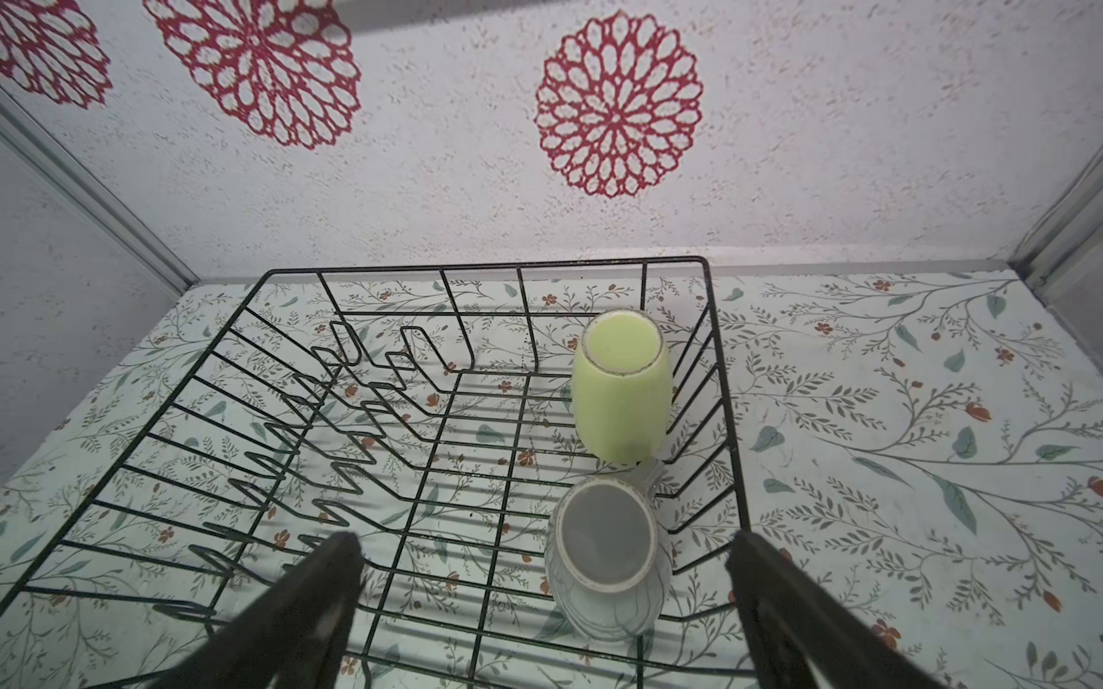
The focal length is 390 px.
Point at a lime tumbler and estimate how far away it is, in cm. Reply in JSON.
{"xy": [621, 394], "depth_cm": 26.0}
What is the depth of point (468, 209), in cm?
50.9
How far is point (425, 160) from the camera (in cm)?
46.7
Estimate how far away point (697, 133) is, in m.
0.402
